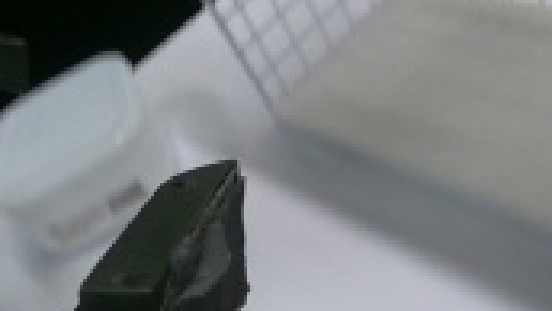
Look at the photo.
What depth would a depth sensor at the camera report for the spot at pixel (174, 261)?
7.8 cm or so.

How far does the small white tub seen at (72, 152) lie from the point of view of this shot?
I'd estimate 46.9 cm.

Quick one: the spot at pixel (425, 52) or the spot at pixel (454, 184), which is farther out from the camera?
The spot at pixel (425, 52) sits farther back.

depth from camera for the spot at pixel (312, 264)
The camera is 39.7 cm from the spot at pixel (312, 264).

Checking: how far is the spot at pixel (251, 306) from my camera right now?
The spot at pixel (251, 306) sits about 39.6 cm away.

Is the spot at pixel (117, 8) less than 300 cm from the camera?
Yes

Camera distance of the spot at pixel (527, 200)?
Somewhere near 34.0 cm.

